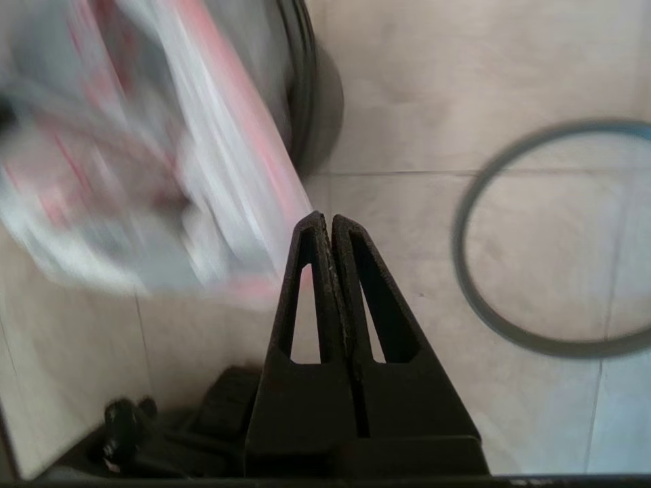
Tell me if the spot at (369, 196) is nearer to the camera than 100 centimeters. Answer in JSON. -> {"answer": true}
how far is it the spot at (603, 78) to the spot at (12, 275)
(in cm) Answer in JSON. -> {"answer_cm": 84.7}
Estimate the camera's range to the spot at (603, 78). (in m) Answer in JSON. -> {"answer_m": 0.416}
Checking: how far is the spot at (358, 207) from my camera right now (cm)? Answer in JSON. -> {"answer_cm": 51.3}
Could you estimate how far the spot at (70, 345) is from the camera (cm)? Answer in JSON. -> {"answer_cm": 69.4}
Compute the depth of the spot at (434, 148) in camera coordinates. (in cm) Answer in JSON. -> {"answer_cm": 47.4}
